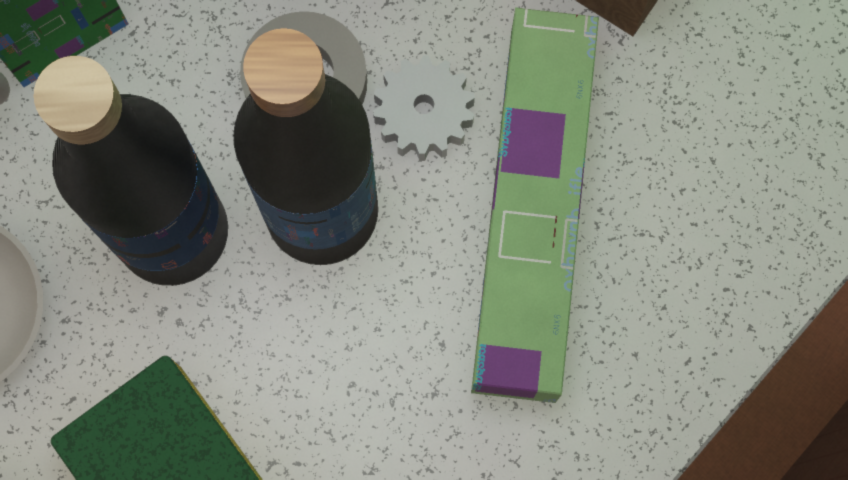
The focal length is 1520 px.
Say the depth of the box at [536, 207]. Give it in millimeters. Around 763 mm
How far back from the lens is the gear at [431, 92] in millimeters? Around 801 mm
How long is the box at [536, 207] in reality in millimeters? Around 199 mm
